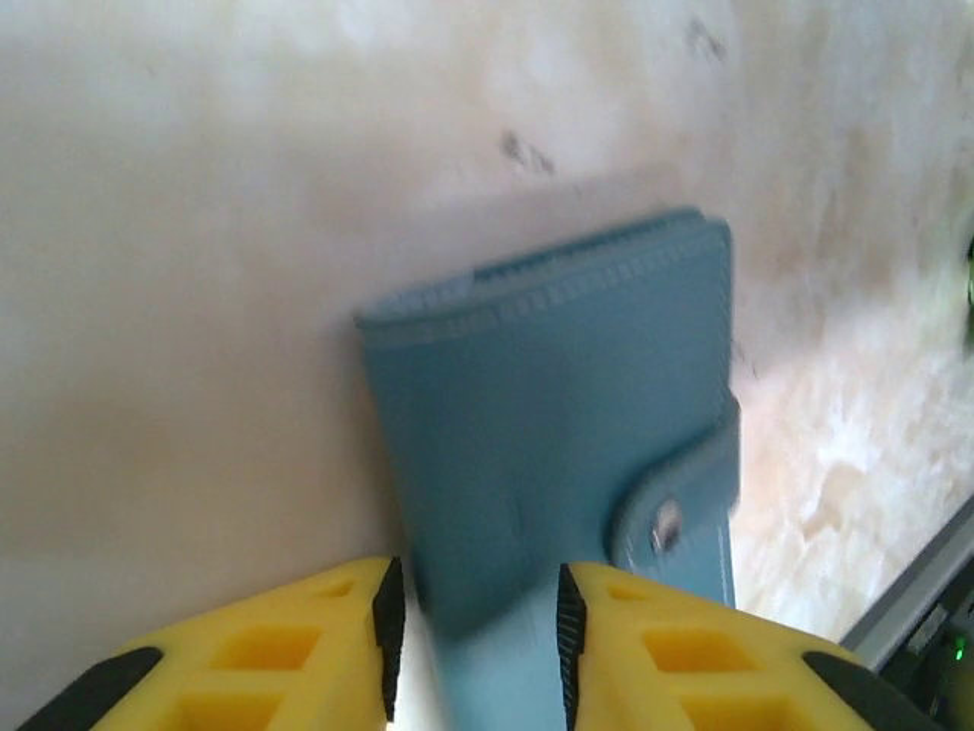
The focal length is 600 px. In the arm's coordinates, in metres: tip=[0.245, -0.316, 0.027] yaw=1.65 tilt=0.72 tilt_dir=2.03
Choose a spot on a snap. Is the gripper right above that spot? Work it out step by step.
Snap: pixel (665, 533)
Where the gripper would land: (482, 589)
Gap right in the image ≈ 0.039 m
Gap up in the image ≈ -0.001 m
Image right, in the arm's axes = (cos(yaw), sin(yaw)) = (cos(1.65), sin(1.65)) = (-0.079, 0.997)
Image up, in the arm's axes = (-sin(yaw), cos(yaw)) = (-0.997, -0.079)
Move = gap right × image right + gap up × image up = 0.039 × (-0.079, 0.997) + (-0.001) × (-0.997, -0.079) = (-0.002, 0.039) m
Goal = tip + move = (0.245, -0.316) + (-0.002, 0.039) = (0.243, -0.277) m
Distance to move = √((-0.002)² + 0.039²) = 0.039 m
Lined up (within 0.02 m)? 0.039 ≥ 0.02, so no
